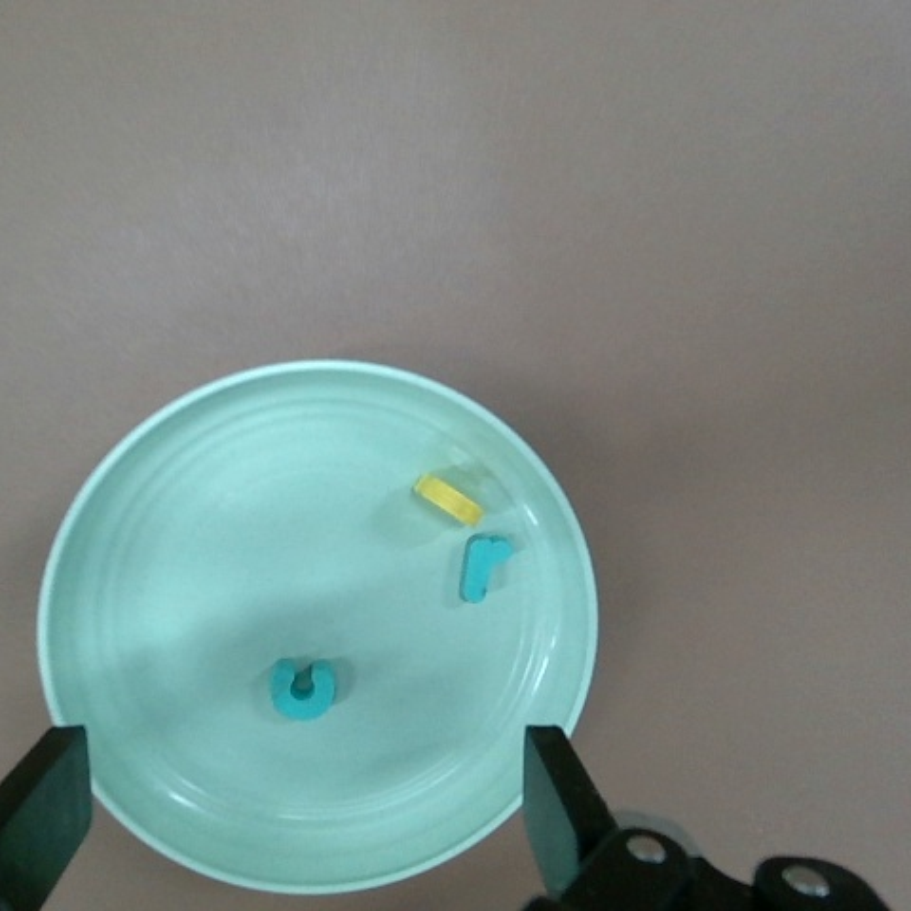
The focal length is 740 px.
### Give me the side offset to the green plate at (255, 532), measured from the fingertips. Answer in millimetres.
Looks like 27 mm left.

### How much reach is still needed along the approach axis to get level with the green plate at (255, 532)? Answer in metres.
The green plate at (255, 532) is 0.113 m ahead.

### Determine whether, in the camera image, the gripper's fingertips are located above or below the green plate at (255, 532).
In the camera image, the gripper's fingertips are below the green plate at (255, 532).

